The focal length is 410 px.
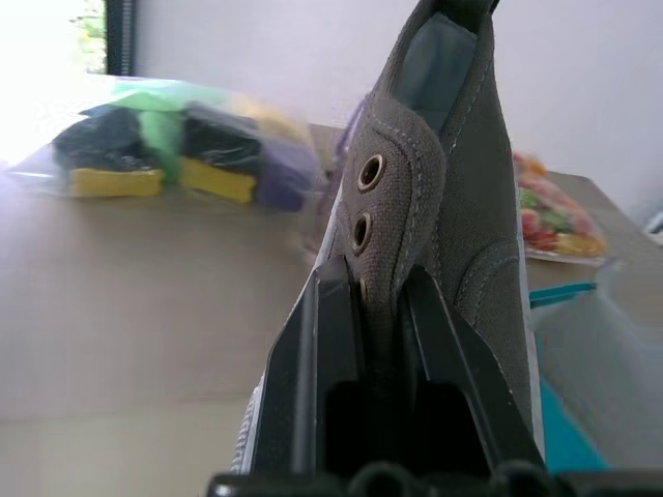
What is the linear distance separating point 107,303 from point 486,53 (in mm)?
265

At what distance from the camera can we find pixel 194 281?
1.011 ft

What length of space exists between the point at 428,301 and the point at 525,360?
0.044 metres

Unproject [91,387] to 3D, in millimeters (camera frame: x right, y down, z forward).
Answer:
(-136, 79, 229)

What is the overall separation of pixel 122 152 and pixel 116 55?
425mm

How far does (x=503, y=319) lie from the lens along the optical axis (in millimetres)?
96

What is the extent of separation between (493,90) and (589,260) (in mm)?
457

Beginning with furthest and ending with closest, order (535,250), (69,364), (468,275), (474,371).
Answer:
(535,250) > (69,364) > (468,275) > (474,371)

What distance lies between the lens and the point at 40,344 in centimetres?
23.7

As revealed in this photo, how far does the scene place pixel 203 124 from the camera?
341mm

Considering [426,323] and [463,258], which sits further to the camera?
[463,258]

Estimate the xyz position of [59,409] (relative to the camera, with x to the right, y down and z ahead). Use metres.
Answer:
(-0.145, 0.086, 0.215)

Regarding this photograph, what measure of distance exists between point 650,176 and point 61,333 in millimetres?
1043

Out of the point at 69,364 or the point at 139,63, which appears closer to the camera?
the point at 69,364

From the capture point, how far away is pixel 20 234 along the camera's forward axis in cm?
28.5

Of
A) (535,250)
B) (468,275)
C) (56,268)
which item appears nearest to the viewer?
(468,275)

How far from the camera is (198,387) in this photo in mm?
250

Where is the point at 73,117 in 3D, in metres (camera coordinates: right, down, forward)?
(-0.207, -0.106, 0.324)

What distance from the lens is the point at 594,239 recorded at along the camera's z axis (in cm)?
48.1

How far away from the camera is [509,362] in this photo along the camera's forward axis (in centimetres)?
9.4

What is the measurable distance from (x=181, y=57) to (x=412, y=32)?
63.8 cm

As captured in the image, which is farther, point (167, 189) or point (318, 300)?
point (167, 189)

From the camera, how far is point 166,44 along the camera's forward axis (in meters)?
0.625
